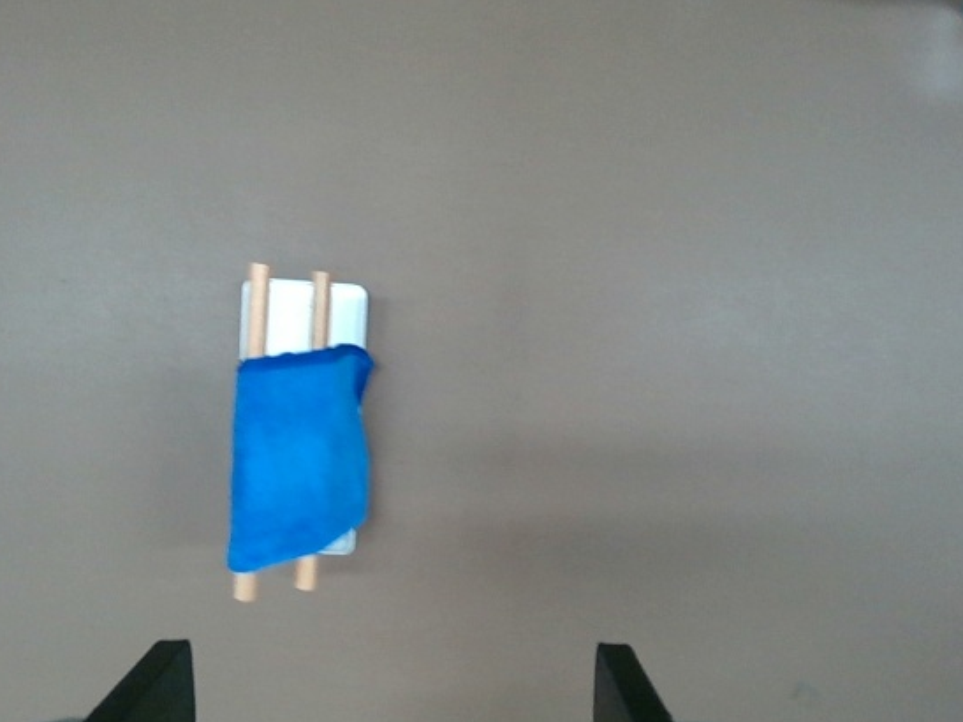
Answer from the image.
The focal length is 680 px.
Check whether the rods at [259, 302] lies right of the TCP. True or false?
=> False
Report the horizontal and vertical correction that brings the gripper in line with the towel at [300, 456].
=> 3.5 in left and 0.4 in up, then it's aligned.
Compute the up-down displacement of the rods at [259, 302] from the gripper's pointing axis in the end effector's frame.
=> Should be 4.7 in up.
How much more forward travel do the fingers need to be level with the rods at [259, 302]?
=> Roughly 12.3 in.
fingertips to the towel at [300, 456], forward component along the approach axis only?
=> 13.1 in ahead.
